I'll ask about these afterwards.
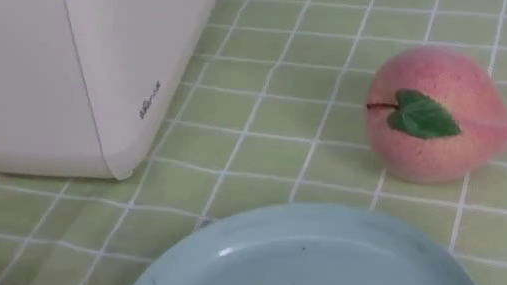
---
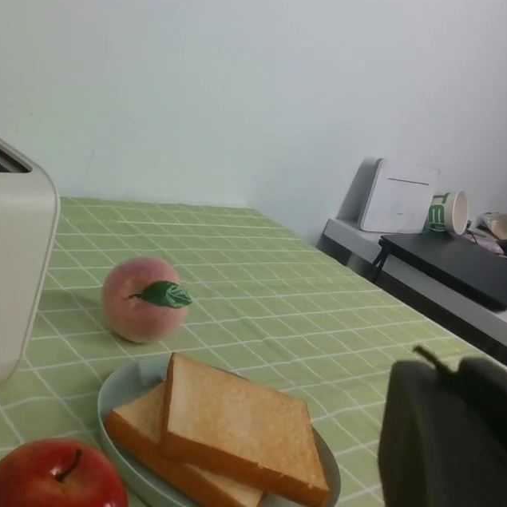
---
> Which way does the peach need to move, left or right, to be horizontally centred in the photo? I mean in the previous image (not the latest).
left
